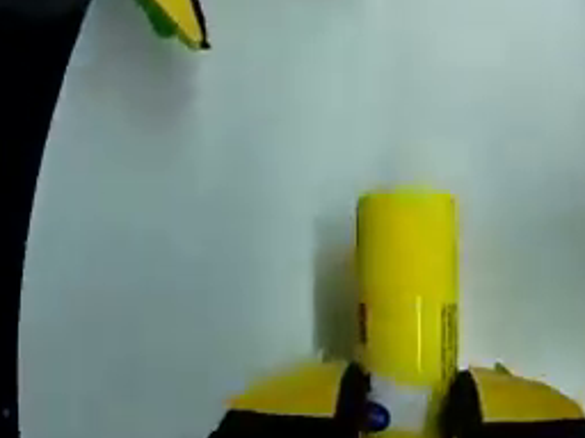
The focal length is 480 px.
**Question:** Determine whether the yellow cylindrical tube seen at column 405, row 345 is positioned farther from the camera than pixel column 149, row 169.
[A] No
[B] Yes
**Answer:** A

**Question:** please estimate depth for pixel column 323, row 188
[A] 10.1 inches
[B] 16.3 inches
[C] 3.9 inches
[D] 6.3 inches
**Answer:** D

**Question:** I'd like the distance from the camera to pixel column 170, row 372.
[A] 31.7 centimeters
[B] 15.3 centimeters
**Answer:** B

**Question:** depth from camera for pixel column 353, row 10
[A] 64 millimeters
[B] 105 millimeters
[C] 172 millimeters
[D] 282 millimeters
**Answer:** C

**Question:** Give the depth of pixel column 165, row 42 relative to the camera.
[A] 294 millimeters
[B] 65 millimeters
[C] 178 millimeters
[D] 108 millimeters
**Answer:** C

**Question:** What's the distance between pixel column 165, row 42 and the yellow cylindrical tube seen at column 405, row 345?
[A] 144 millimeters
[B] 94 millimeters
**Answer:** A

